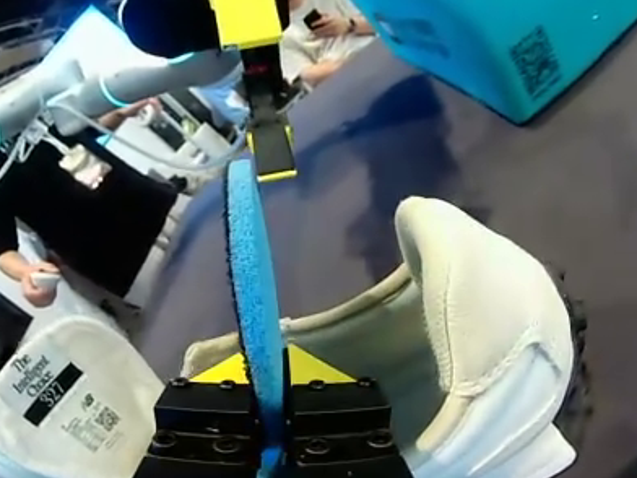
For the spot at x=548, y=155 versus the shoe near x=473, y=327, closer to the camera is the shoe near x=473, y=327.
The 3D distance between the shoe near x=473, y=327 and the spot at x=134, y=456 comes to 15.5 cm.
For the spot at x=478, y=117 versus the spot at x=54, y=410, closer to the camera is the spot at x=54, y=410.
The spot at x=298, y=231 appears at a camera distance of 37.9 cm.
The distance between the camera and the spot at x=134, y=456 comes out to 12.2 cm.
Along the camera's viewing axis, the spot at x=459, y=317 is 7.1 cm out.
